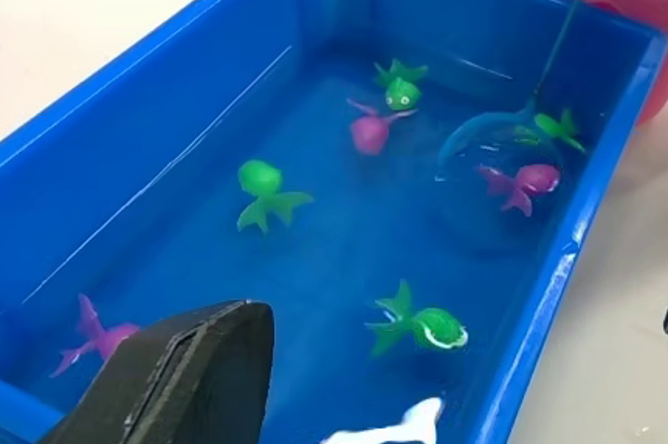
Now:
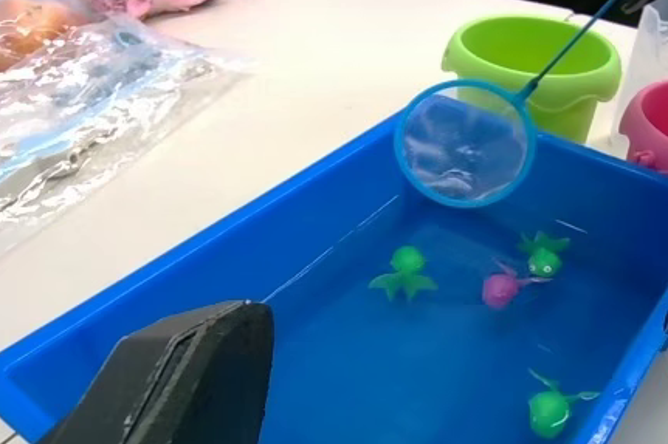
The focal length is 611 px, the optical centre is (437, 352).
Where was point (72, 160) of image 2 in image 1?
out of view
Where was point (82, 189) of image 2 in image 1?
out of view
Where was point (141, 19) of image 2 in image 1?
out of view
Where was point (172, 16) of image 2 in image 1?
out of view
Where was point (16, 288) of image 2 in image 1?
out of view
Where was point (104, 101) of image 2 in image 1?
out of view
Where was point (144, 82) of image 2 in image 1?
out of view
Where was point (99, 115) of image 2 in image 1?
out of view
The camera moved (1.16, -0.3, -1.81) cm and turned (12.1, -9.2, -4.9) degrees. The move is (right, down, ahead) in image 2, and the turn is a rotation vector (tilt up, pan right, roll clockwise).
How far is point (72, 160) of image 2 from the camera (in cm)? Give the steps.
In image 1: out of view, so can't triangulate
Estimated depth ≈ 42.9 cm
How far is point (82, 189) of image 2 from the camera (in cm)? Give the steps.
In image 1: out of view, so can't triangulate
Estimated depth ≈ 41.3 cm
